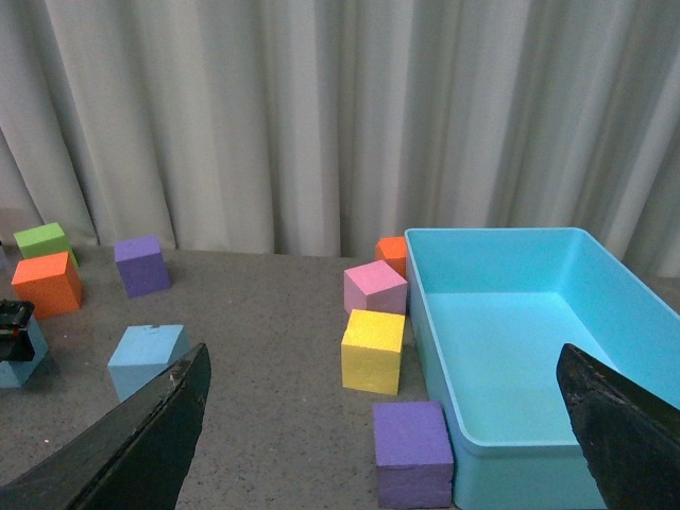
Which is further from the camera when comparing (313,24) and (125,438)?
(313,24)

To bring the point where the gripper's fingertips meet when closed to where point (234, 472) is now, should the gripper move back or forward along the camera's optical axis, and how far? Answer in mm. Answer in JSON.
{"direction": "forward", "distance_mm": 272}

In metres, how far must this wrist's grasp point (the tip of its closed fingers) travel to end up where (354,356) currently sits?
0.338

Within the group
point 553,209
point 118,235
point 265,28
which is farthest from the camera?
point 118,235

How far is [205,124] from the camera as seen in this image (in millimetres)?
607

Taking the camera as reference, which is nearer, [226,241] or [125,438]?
[125,438]

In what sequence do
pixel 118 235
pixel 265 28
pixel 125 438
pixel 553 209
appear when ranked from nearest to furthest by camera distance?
pixel 125 438, pixel 265 28, pixel 553 209, pixel 118 235

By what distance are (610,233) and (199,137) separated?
643 mm

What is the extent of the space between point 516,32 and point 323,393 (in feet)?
1.604

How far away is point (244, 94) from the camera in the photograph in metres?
0.582

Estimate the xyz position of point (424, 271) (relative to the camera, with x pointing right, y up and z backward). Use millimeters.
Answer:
(117, -16, -591)

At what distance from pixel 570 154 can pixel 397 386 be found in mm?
413

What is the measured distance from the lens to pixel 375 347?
41.8 centimetres

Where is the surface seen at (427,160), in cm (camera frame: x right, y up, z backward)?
(13.9, 15.9, -67.5)

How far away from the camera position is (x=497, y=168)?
0.607 metres

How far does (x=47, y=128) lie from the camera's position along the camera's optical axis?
0.626 meters

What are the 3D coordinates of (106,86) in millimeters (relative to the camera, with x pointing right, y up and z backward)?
(-318, 236, -570)

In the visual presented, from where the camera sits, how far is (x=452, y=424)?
32.3 centimetres

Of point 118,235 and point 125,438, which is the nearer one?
point 125,438

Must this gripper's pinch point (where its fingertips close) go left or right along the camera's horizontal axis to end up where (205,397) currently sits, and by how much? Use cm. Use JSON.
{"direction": "left", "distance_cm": 3.9}

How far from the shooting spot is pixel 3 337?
0.428 m

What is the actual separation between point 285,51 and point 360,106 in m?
0.131

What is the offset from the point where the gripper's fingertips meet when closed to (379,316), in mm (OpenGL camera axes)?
(35, -38, -359)

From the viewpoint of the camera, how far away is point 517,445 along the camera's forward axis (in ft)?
0.924

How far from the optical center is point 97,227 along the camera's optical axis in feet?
2.397

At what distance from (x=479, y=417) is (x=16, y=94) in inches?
28.81

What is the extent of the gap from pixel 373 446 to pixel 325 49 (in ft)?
1.550
